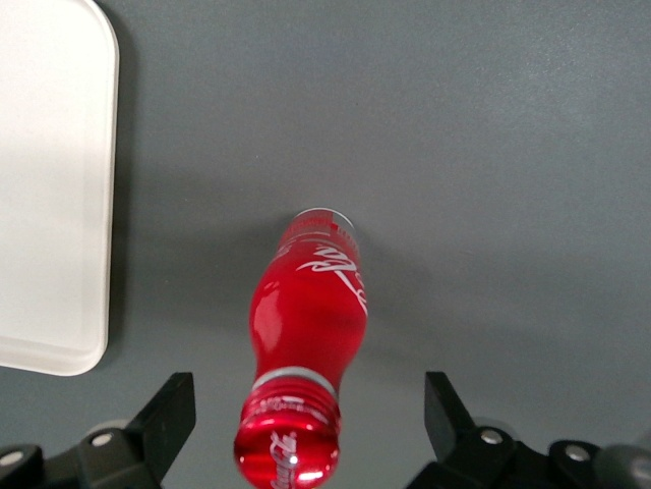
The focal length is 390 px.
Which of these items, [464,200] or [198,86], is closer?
[198,86]

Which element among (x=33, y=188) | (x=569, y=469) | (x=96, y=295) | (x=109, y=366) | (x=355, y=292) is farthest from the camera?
(x=109, y=366)

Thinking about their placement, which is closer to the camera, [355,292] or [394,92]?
[355,292]

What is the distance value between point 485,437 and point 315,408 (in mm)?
44

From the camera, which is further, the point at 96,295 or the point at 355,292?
the point at 96,295

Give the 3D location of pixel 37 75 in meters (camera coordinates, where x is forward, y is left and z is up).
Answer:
(0.245, 0.185, 0.107)

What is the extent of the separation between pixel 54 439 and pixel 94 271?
166 mm

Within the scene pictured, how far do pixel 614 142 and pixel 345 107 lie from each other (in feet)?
0.601

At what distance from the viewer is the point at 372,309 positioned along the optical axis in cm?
29.7

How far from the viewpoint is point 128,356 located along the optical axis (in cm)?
30.8

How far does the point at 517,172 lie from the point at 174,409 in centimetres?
25.0

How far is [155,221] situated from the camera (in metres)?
0.276

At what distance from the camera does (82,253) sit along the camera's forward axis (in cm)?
28.0

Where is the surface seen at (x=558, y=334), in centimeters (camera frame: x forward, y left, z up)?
(30.5, -17.9, -7.0)

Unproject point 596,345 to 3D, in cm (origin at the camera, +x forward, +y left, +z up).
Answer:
(30.8, -21.2, -8.0)

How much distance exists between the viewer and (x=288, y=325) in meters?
0.140

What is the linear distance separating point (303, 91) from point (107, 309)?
21.5cm

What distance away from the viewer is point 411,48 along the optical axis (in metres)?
0.244

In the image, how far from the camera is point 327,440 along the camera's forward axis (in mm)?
107

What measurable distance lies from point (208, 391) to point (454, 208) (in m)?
0.240

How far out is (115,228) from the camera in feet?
0.909

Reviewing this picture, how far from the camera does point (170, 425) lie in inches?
4.71

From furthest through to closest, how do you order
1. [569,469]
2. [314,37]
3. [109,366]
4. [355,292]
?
[109,366] → [314,37] → [355,292] → [569,469]
